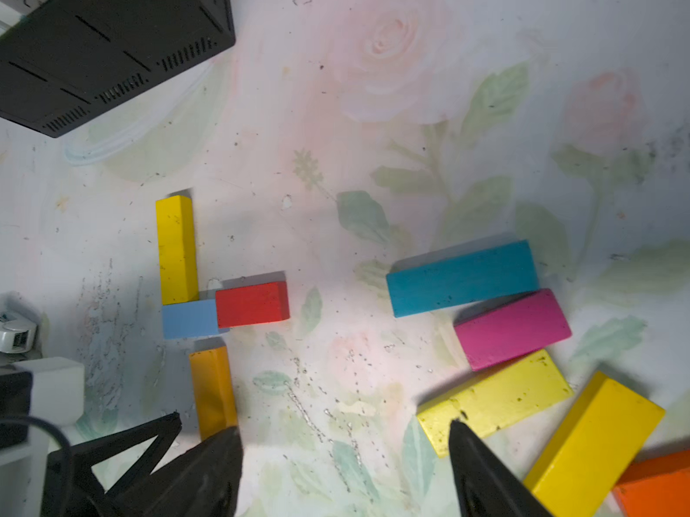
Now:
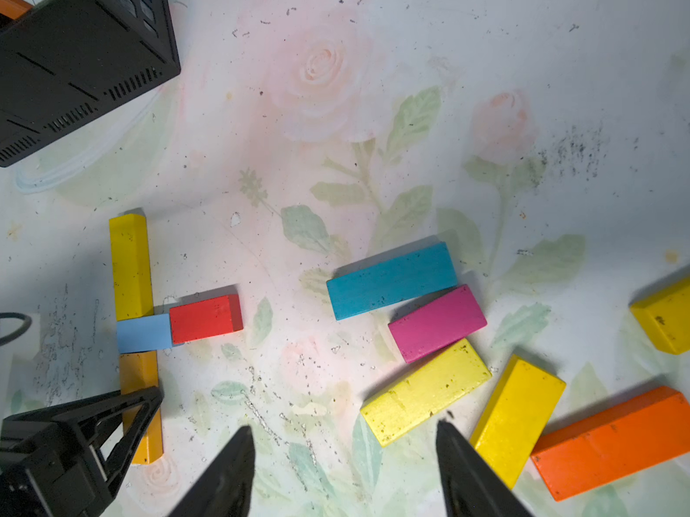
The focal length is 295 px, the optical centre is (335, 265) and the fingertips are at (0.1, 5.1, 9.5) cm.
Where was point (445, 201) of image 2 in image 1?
[527, 194]
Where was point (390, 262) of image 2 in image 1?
[460, 259]
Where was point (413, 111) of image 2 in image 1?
[495, 91]
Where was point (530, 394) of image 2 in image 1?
[620, 418]
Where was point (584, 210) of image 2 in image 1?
out of view
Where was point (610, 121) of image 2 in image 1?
out of view
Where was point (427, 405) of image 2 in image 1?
[494, 418]
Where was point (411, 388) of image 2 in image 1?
[476, 397]
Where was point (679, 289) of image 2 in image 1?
out of view
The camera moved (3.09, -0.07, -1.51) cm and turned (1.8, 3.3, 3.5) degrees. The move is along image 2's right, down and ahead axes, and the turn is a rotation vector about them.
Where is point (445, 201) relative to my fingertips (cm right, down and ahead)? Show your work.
In image 1: (527, 194)
Lens distortion: small
With the camera's turn undone = (527, 194) rotated by (-1.8, -3.3, -3.5) degrees = (498, 195)
Shift in x = 498 - 445 = 53 px
Pixels from centre = 498 - 335 = 163 px
Depth = (focal length * move right - pixels from centre * move ahead) / shift = (295 * 3.09 - 163 * (-1.51)) / 53 = (911.55 - (-246.13)) / 53 = 1157.68 / 53 = 21.8 cm
Right of the camera: about 8.2 cm
Down from the camera: about -4.5 cm
Offset = (right, down, depth) - fingertips = (8.2, -4.5, 21.8) - (0.1, 5.1, 9.5) = (8.1, -9.6, 12.3) cm
Between the fingers? no
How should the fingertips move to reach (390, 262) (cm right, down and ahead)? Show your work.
In image 1: (460, 259)
Lens distortion: small
With the camera's turn undone = (460, 259) rotated by (-1.8, -3.3, -3.5) degrees = (440, 261)
Shift in x = 440 - 390 = 50 px
Pixels from centre = 440 - 335 = 105 px
Depth = (focal length * move right - pixels from centre * move ahead) / shift = (295 * 3.09 - 105 * (-1.51)) / 50 = (911.55 - (-158.55)) / 50 = 1070.1 / 50 = 21.4 cm
Right of the camera = (x - centre x) * depth / focal length = (390 - 335) * 21.4 / 295 = 4.0 cm
Down from the camera = (y - centre y) * depth / focal length = (262 - 265) * 21.4 / 295 = -0.2 cm
Offset = (right, down, depth) - fingertips = (4.0, -0.2, 21.4) - (0.1, 5.1, 9.5) = (3.9, -5.3, 11.9) cm
Between the fingers? no
